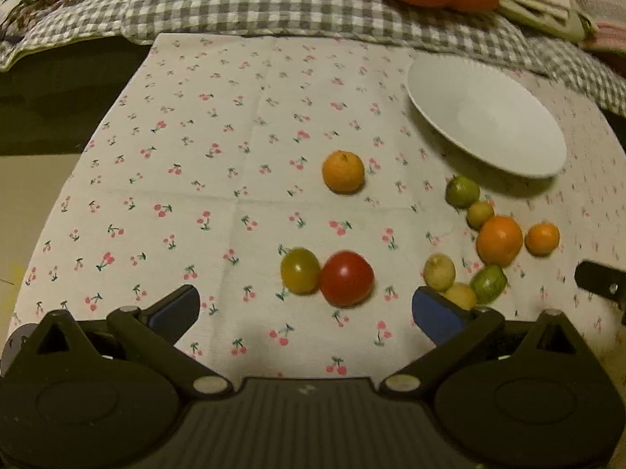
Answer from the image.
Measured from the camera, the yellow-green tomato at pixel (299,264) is 22.2 centimeters away.
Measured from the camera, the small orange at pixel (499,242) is 23.0 centimeters away.
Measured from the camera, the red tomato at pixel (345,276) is 21.4 centimeters away.
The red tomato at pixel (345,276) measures 3.8 centimeters across.
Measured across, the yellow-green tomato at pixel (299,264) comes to 2.7 centimeters.
